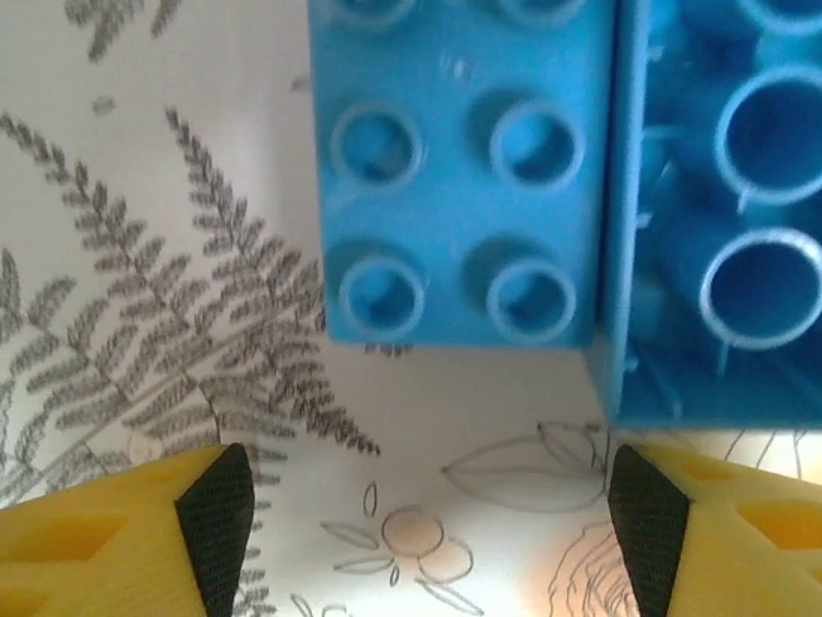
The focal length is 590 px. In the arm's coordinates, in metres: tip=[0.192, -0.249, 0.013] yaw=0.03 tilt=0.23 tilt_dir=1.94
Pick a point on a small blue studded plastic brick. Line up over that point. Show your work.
Small blue studded plastic brick: at (464, 12)
Going straight down, the gripper lands at: (435, 465)
Error right in the picture ≈ 0.005 m
Error up in the picture ≈ 0.065 m
Picture right, in the arm's axes = (cos(yaw), sin(yaw)) = (cos(0.03), sin(0.03)) = (1.000, 0.030)
Picture up, in the arm's axes = (-sin(yaw), cos(yaw)) = (-0.030, 1.000)
Move = error right × picture right + error up × picture up = 0.005 × (1.000, 0.030) + 0.065 × (-0.030, 1.000) = (0.003, 0.065) m
New position = tip + move = (0.192, -0.249) + (0.003, 0.065) = (0.195, -0.184) m
Distance to move = √(0.003² + 0.065²) = 0.065 m
Lined up before the move (within 0.02 m)? 0.065 ≥ 0.02, so no
